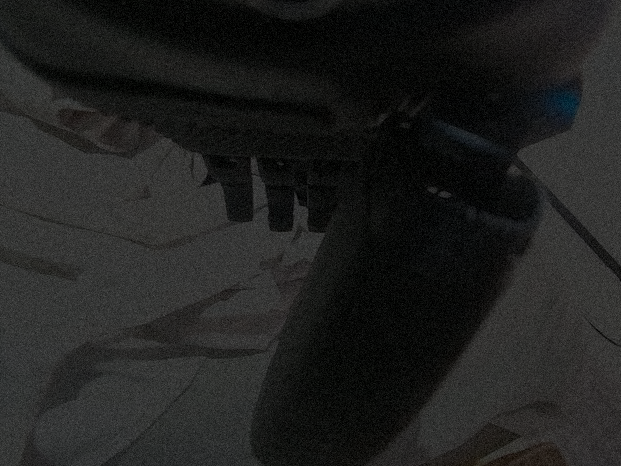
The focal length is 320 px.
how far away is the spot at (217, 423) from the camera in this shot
Estimated at 25.6 centimeters.

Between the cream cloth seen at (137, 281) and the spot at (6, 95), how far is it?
Close to 15.2 centimeters.

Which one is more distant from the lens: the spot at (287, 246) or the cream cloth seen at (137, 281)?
The spot at (287, 246), I'd say.

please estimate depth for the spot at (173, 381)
It's about 23.6 centimeters away.

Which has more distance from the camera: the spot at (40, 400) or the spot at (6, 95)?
The spot at (6, 95).

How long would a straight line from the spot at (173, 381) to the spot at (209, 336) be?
Estimated: 3.7 centimeters.

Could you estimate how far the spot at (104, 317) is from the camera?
21.7 centimeters from the camera.

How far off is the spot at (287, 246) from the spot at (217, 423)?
My estimate is 14.7 centimeters.

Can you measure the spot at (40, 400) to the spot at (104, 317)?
The distance is about 5.5 centimeters.

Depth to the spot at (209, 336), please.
It's roughly 24.8 centimeters from the lens.

